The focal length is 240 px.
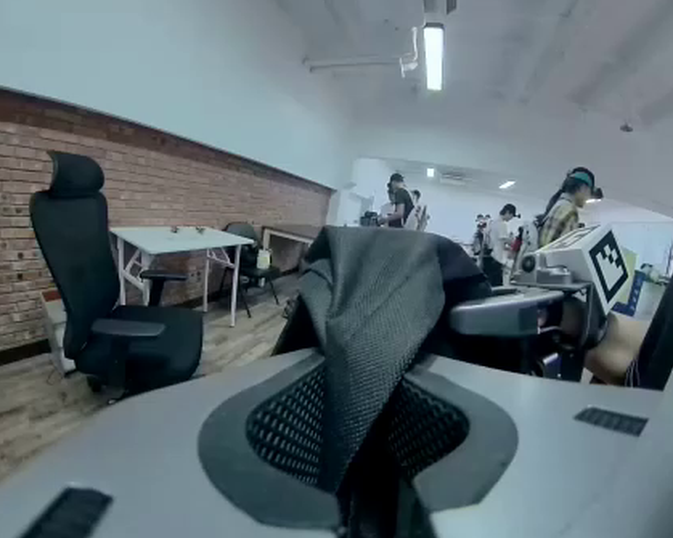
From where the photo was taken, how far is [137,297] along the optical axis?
1.470 meters

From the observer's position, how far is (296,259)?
11.744ft

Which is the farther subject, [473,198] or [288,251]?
[473,198]

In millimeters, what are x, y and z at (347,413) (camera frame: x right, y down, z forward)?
(4, 58, 93)

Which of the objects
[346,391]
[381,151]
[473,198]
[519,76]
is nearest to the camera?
[346,391]

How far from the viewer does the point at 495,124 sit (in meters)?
2.838

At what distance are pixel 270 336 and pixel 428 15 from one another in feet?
10.084

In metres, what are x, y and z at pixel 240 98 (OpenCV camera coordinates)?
(-0.830, -1.398, 1.647)

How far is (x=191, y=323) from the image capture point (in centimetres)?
106.1

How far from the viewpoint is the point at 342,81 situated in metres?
2.960

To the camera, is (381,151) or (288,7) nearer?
(288,7)

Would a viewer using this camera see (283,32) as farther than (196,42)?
Yes

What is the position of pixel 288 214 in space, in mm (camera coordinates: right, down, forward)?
(-640, -711, 3098)

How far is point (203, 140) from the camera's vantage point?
151.2cm

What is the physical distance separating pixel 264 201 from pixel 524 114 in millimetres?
3974

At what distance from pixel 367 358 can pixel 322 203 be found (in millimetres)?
4037

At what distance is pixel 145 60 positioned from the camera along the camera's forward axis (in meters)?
0.883

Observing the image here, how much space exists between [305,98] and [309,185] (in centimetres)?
124.5

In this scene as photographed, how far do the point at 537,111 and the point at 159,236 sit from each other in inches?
188.96

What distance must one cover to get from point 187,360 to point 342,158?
3.788 metres

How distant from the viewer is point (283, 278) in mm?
3204

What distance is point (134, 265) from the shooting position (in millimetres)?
1286

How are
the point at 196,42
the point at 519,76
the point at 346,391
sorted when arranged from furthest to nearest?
the point at 519,76 → the point at 196,42 → the point at 346,391
